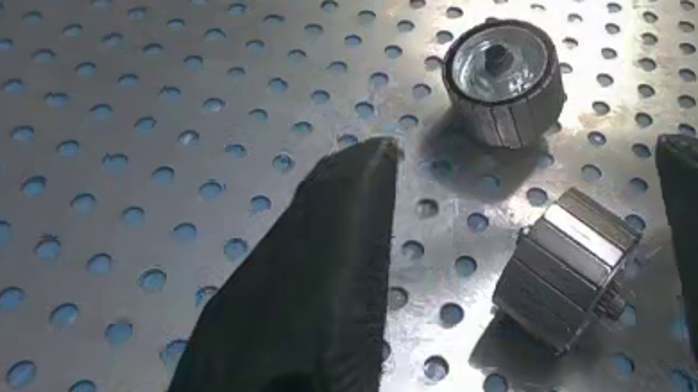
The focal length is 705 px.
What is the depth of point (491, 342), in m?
0.175
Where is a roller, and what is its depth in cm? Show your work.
Location: (566, 269)
Opposite edges: (527, 332), (610, 212)
Size in the image = sqrt((610 - 527)^2 + (332 - 212)^2) = 146 px
True size ≈ 3.5 cm
Distance from the camera = focal length * true size / size in the image = 705 * 3.5 / 146 = 16.9 cm
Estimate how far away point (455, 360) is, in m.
0.171
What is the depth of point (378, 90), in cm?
23.1
